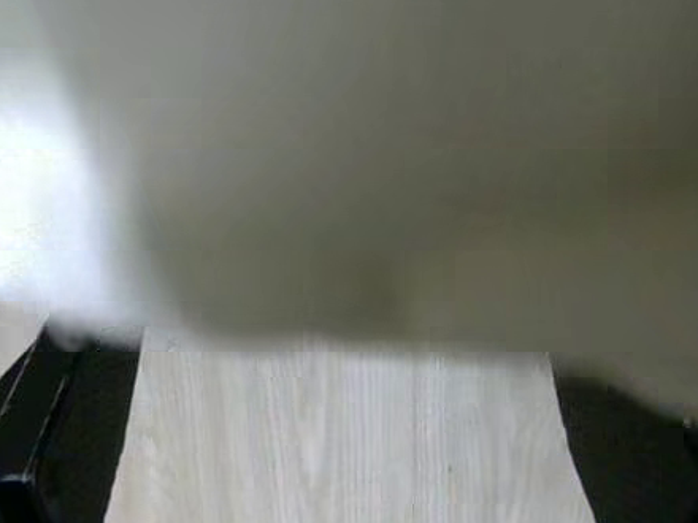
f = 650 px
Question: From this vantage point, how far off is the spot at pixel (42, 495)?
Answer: The depth is 6.6 centimeters.

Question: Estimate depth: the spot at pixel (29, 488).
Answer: Roughly 6.5 centimeters from the viewpoint.

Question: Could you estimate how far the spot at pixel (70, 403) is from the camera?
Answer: Approximately 7.3 centimeters.

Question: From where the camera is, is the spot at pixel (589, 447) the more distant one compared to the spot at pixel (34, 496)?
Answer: Yes.

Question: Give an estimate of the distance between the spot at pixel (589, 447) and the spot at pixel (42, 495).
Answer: I'd say 7.3 centimeters.

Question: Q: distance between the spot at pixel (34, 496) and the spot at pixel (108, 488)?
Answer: About 2.3 centimeters, straight-line.

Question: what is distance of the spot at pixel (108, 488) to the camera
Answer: 8.7 centimeters from the camera.

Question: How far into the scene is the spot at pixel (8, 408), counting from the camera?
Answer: 7.0 centimeters, roughly.

